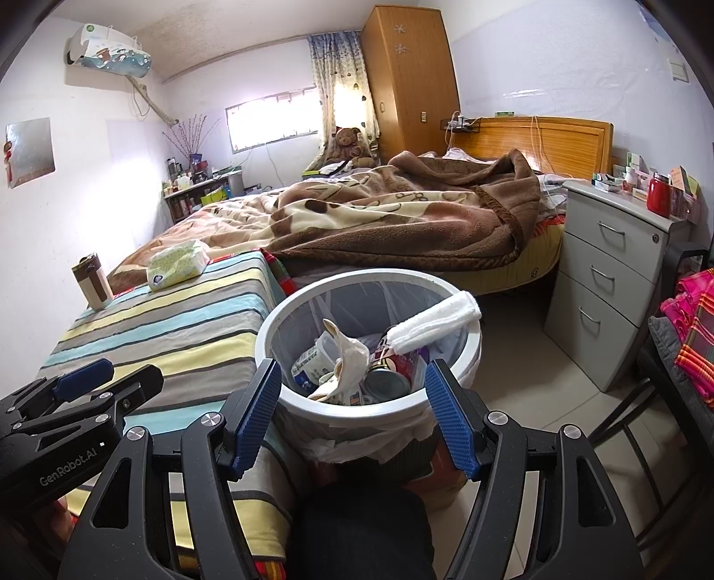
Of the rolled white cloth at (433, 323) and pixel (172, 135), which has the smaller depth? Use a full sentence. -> In the depth comparison of the rolled white cloth at (433, 323) and pixel (172, 135), the closer one is the rolled white cloth at (433, 323).
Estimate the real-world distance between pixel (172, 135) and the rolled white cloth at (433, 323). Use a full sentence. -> A string stretched from pixel (172, 135) to the rolled white cloth at (433, 323) would measure 314.5 centimetres.
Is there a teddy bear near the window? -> Yes, a brown teddy bear sits near the window.
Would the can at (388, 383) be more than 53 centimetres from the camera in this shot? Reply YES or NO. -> NO
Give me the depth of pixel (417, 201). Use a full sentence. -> From the viewpoint of this photo, pixel (417, 201) is 83.4 centimetres away.
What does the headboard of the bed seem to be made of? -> The headboard seems to be made of wood.
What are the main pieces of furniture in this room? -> The room has a bed, a tall wardrobe, a grey drawer cabinet, a small shelf unit and a chair.
